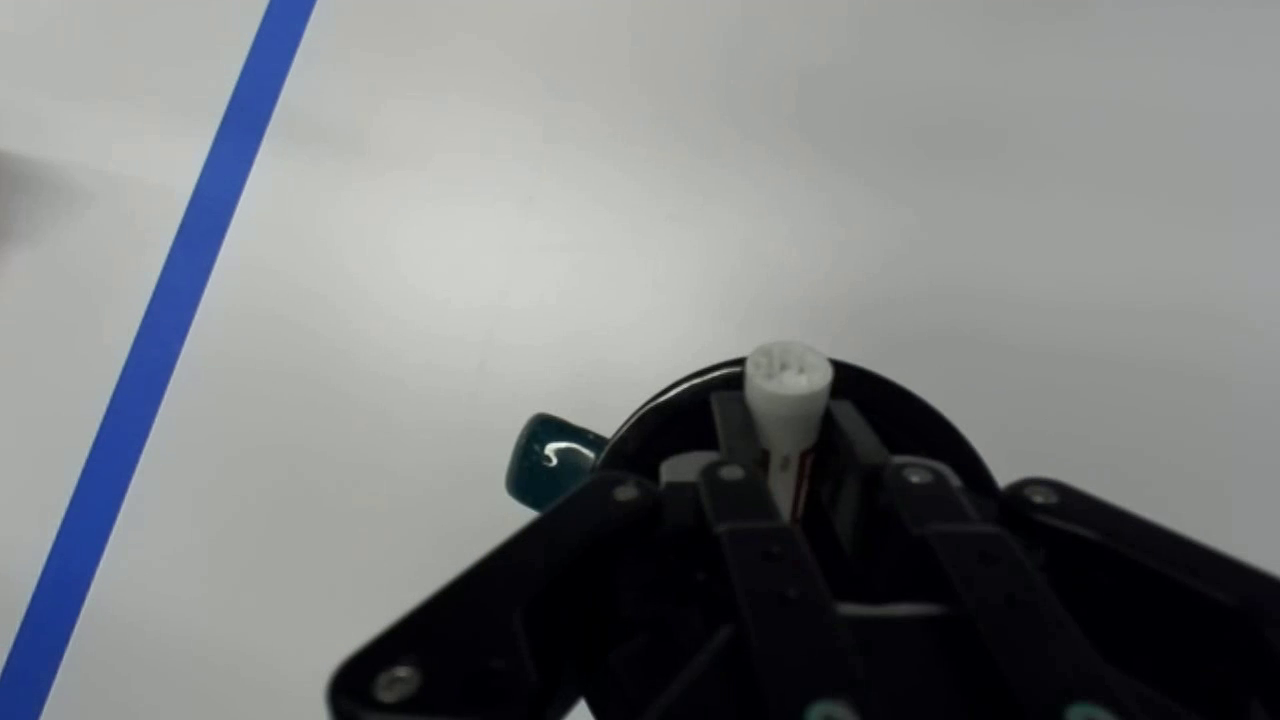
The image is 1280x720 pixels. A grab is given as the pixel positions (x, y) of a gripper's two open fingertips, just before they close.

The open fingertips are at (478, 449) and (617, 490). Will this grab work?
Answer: Yes

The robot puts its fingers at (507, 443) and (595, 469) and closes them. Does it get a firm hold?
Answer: Yes

